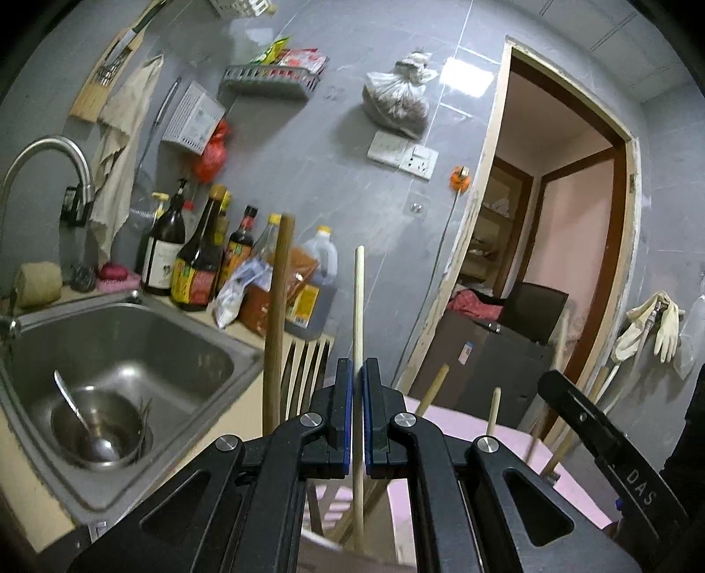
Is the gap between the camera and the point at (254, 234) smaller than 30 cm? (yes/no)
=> No.
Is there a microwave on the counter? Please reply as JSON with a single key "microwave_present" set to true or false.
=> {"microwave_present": false}
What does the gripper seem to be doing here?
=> It seems to be picking up or placing a chopstick at a holder of utensils.
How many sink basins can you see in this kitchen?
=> There is one sink basin.
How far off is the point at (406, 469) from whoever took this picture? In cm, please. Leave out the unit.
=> 6.6
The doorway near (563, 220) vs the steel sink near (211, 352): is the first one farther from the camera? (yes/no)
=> Yes.
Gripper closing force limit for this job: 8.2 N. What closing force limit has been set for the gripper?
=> 8.2 N
